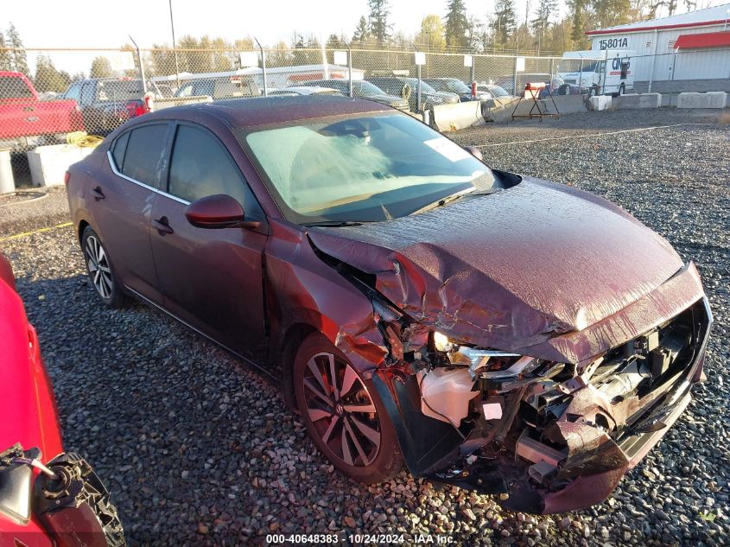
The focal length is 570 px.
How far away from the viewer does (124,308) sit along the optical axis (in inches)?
196

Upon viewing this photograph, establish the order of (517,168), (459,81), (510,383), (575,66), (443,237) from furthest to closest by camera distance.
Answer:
(575,66), (459,81), (517,168), (443,237), (510,383)

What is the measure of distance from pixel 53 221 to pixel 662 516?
28.2 ft

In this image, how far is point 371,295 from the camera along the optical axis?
2.45m

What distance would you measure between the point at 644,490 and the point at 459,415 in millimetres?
1081

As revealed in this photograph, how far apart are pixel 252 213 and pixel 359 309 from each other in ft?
3.20

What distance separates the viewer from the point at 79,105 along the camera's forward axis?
1276 cm

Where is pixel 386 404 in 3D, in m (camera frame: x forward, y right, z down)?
(2.39, 0.09, 0.55)

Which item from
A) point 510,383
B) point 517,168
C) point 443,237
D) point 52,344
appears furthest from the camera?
point 517,168

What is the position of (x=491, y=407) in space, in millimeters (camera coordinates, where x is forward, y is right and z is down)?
(2213, 485, 515)

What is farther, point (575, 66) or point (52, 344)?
point (575, 66)

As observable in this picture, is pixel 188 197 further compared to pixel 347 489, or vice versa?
pixel 188 197

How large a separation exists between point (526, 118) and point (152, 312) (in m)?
19.8

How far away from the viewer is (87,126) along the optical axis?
12.6 meters

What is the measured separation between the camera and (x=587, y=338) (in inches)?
84.7

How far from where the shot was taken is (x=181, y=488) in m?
2.82

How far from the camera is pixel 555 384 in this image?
2150 millimetres

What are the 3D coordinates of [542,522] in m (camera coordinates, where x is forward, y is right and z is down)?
(2.50, 0.77, 1.08)

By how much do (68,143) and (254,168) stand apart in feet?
33.6

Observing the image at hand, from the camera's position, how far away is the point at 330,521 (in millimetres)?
2562

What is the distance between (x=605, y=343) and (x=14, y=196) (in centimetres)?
1097

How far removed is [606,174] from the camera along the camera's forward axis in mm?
10039

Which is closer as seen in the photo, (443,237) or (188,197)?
(443,237)
